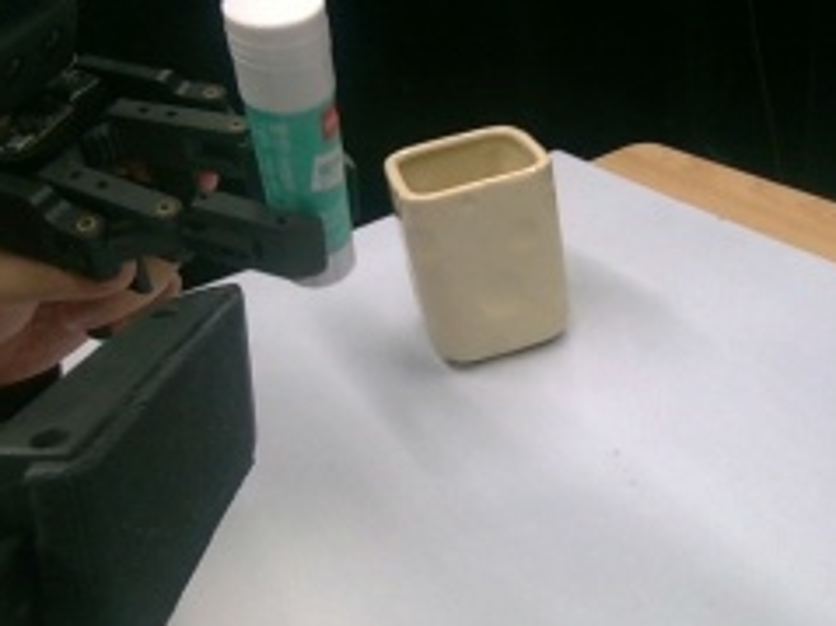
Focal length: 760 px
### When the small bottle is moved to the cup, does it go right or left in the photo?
right

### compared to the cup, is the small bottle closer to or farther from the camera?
closer

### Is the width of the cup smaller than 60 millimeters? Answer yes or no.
no

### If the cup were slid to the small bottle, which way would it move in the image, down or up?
up

